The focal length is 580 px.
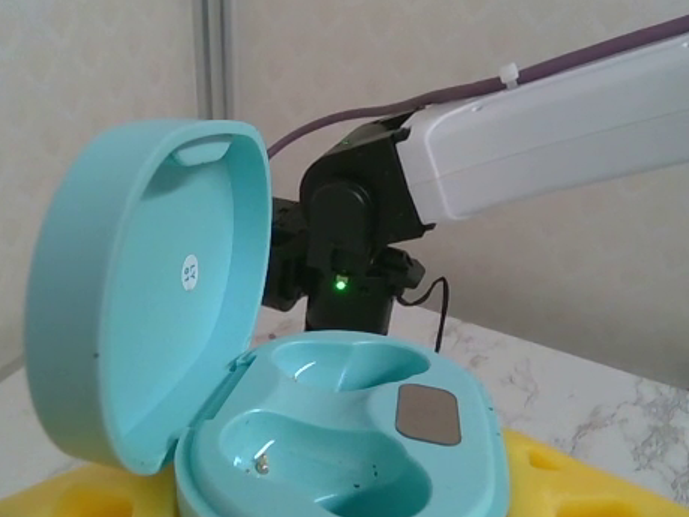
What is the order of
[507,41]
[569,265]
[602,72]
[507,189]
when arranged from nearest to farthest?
[602,72] → [507,189] → [507,41] → [569,265]

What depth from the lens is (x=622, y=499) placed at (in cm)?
6.7

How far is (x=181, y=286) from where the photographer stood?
3.38 inches

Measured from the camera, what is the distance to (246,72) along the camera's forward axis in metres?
0.754

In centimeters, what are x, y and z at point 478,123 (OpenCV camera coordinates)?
(6.5, -6.5, 28.6)

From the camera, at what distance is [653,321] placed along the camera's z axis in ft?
2.187

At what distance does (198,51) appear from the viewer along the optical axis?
731mm

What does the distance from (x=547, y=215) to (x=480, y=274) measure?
0.373ft

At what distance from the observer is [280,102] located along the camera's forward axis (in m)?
0.752

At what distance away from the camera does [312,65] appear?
2.337ft

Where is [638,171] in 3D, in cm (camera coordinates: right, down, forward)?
(13.6, -4.0, 27.3)

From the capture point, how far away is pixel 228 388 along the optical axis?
0.283 feet

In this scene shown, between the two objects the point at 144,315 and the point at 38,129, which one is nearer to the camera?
the point at 144,315

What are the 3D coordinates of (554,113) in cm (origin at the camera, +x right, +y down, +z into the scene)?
(9.7, -6.7, 27.3)

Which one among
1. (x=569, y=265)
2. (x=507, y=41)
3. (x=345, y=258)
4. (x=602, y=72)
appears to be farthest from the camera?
(x=569, y=265)

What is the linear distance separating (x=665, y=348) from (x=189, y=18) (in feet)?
2.234

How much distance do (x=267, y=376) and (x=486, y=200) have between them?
234 millimetres

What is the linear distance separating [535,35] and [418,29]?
0.123m

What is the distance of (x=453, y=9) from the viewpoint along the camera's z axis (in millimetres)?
621

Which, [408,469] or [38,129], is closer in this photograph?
[408,469]

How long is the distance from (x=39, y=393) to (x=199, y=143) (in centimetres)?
3.5

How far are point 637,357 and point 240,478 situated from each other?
0.729 meters

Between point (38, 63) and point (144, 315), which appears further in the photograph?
point (38, 63)
